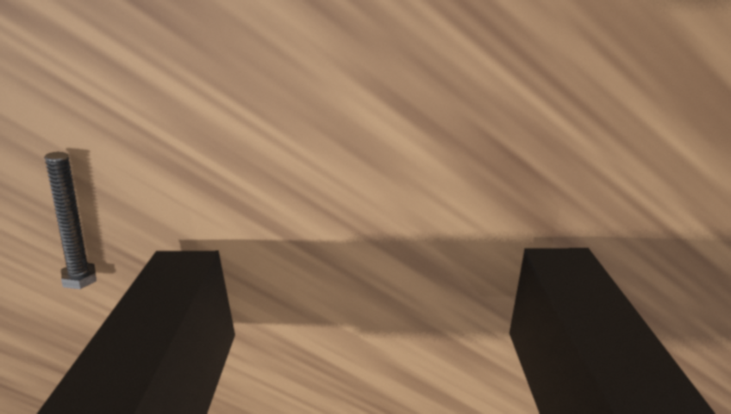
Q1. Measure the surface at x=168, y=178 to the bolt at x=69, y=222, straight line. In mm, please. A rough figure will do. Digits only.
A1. 22

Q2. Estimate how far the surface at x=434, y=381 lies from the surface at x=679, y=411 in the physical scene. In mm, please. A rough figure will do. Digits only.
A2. 66

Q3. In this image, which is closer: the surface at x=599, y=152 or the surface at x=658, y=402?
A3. surface at x=658, y=402

